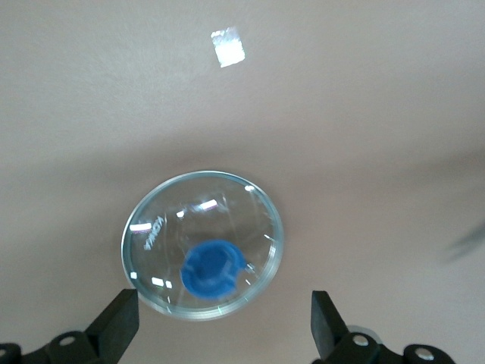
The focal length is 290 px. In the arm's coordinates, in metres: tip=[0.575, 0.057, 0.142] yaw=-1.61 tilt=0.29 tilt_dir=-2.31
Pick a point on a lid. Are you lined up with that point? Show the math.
Lid: pixel (189, 276)
Going straight down, the gripper lands at: (201, 207)
Gap right in the picture ≈ -0.018 m
Gap up in the picture ≈ -0.048 m
Picture right, in the arm's axes = (cos(yaw), sin(yaw)) = (cos(-1.61), sin(-1.61)) = (-0.039, -0.999)
Picture up, in the arm's axes = (-sin(yaw), cos(yaw)) = (0.999, -0.039)
Move = gap right × picture right + gap up × picture up = -0.018 × (-0.039, -0.999) + (-0.048) × (0.999, -0.039) = (-0.047, 0.020) m
Goal = tip + move = (0.575, 0.057) + (-0.047, 0.020) = (0.528, 0.077) m
Length of the move = √((-0.047)² + 0.020²) = 0.051 m
Lined up (within 0.02 m)? 0.051 ≥ 0.02, so no
